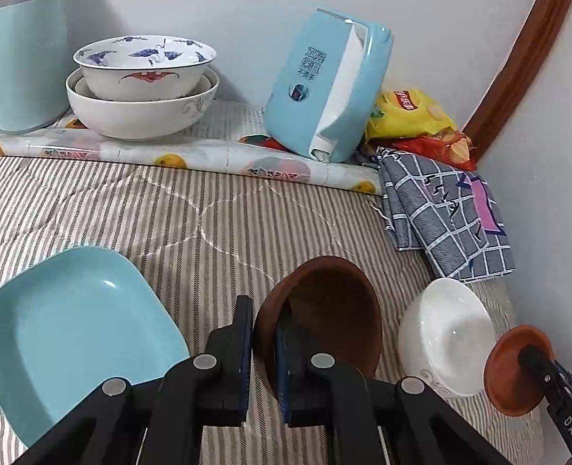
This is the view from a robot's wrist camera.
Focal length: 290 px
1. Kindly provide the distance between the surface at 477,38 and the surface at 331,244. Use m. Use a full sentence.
As the crow flies, the surface at 477,38 to the surface at 331,244 is 0.541 m.
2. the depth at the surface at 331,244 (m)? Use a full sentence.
The z-distance from the camera to the surface at 331,244 is 0.325 m.
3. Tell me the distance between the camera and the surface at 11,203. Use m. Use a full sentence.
The estimated depth of the surface at 11,203 from the camera is 0.206 m.
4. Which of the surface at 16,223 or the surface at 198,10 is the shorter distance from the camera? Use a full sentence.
Looking at the surface at 16,223 and the surface at 198,10, the camera sits closer to the surface at 16,223.
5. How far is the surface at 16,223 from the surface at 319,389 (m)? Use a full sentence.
The direct distance between the surface at 16,223 and the surface at 319,389 works out to 0.310 m.
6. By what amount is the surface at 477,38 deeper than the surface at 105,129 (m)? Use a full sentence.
The front-to-back separation from the surface at 105,129 back to the surface at 477,38 is 0.144 m.
